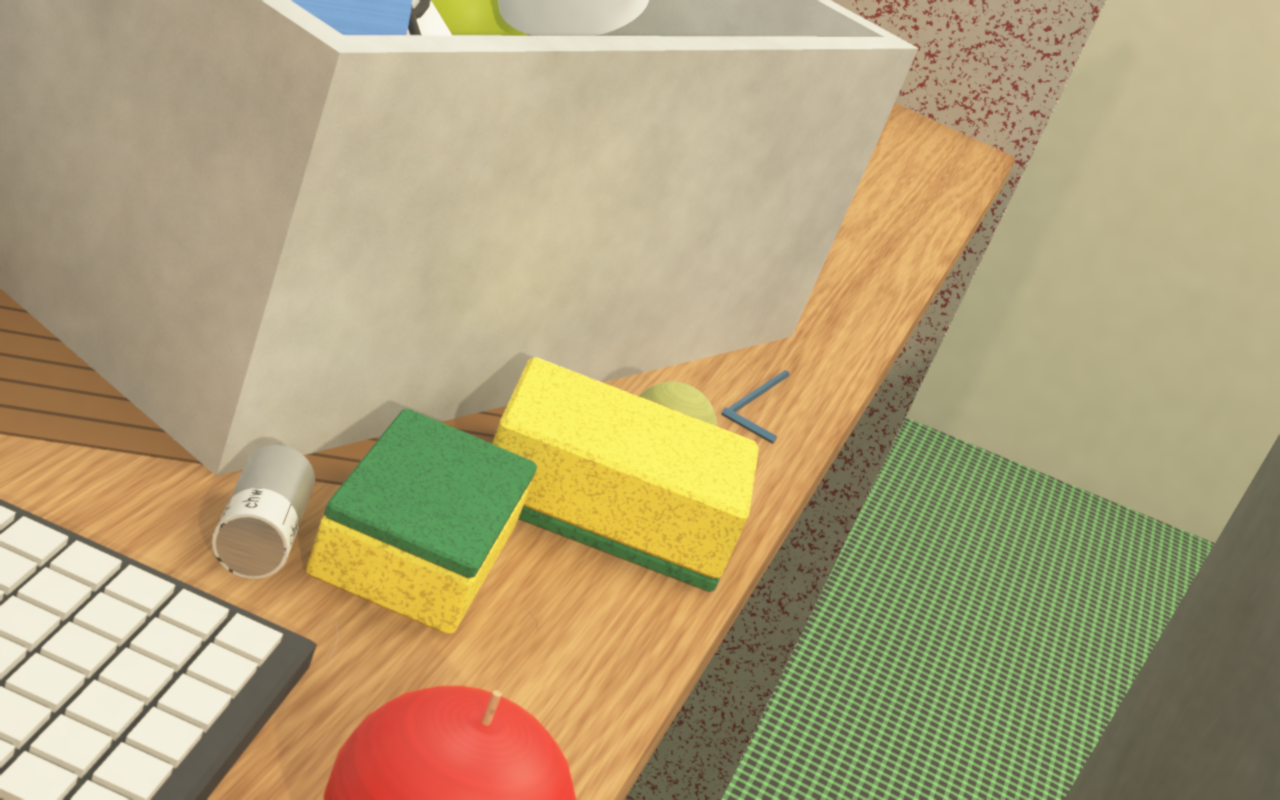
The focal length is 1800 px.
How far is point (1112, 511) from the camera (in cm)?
335.7
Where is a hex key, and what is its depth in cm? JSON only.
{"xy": [747, 400], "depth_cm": 88.1}
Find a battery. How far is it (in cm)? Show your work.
Location: (264, 512)
Endpoints: (230, 498), (298, 525)
Apparent size = √((298 − 230)² + (525 − 498)²) = 73 px
Physical size ≈ 2.5 cm
Depth = focal length × physical size ÷ apparent size = 1800 × 2.5 ÷ 73 = 61.6 cm
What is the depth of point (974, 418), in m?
3.378
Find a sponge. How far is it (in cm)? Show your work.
Location: (629, 474)
Endpoints: (498, 427), (745, 522)
Apparent size = √((745 − 498)² + (522 − 427)²) = 265 px
Physical size ≈ 10.3 cm
Depth = focal length × physical size ÷ apparent size = 1800 × 10.3 ÷ 265 = 70.0 cm
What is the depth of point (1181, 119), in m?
3.099
